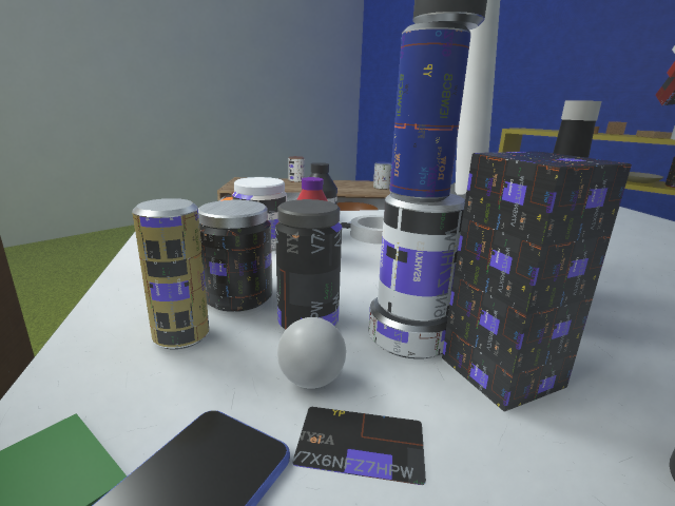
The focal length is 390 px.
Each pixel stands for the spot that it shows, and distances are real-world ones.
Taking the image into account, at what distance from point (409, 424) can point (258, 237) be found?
237mm

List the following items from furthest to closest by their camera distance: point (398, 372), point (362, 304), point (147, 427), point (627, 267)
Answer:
point (627, 267), point (362, 304), point (398, 372), point (147, 427)

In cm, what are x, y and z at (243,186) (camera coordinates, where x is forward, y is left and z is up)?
(58.4, 14.0, 9.9)

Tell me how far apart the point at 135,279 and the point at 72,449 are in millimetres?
284

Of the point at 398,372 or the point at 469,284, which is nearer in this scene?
the point at 469,284

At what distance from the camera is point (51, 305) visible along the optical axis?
187.1 centimetres

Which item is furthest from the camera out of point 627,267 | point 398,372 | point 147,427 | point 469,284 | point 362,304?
point 627,267

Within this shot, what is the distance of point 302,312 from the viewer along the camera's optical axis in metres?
0.383

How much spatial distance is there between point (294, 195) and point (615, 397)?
65.8cm

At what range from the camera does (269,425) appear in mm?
288

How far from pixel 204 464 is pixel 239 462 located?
2.2 cm

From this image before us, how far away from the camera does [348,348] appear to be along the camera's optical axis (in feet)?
1.254

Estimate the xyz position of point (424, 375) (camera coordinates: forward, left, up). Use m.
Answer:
(0.347, -0.076, -0.108)

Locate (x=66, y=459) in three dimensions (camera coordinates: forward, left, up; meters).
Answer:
(0.251, 0.172, -0.131)

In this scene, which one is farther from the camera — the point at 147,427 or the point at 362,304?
the point at 362,304

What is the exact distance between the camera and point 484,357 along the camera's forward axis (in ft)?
1.048

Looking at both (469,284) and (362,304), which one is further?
(362,304)

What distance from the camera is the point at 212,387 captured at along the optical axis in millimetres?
324

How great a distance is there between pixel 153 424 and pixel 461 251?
27.1 centimetres

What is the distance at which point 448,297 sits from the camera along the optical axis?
14.18 inches

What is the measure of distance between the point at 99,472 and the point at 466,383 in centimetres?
27.6

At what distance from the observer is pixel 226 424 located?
0.277m

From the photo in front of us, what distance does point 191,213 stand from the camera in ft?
1.114
